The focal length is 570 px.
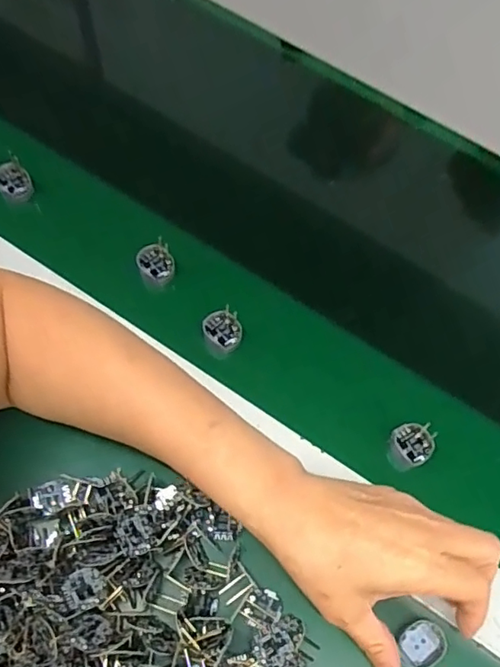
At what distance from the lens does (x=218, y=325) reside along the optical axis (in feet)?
1.382

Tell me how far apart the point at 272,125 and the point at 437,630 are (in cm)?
85.5

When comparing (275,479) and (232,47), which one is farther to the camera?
(232,47)

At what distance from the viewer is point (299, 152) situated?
1020 millimetres

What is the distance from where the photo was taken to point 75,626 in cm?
29.5

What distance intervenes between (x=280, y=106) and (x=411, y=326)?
39.6 centimetres

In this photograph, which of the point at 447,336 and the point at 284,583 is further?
the point at 447,336

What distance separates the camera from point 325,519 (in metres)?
0.287

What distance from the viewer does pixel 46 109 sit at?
1111 mm

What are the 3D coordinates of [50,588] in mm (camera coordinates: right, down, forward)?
(-116, 150, 308)

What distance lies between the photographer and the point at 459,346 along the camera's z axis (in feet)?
2.897

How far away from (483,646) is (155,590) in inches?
8.09

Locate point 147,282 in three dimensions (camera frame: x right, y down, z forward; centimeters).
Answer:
(-7.8, -3.3, 45.1)

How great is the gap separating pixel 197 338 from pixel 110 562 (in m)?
0.172

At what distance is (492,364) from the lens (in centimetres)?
88.0

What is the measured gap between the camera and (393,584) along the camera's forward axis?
0.275m

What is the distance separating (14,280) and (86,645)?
0.220 metres

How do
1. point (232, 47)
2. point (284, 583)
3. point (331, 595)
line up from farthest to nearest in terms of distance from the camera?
point (232, 47) > point (284, 583) > point (331, 595)

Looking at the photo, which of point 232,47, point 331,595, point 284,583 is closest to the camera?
point 331,595

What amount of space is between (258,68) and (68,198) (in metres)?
0.509

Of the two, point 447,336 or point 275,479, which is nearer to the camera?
point 275,479

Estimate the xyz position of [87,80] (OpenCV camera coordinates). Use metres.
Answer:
(-0.267, -0.396, 1.041)

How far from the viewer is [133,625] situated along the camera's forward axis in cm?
30.1
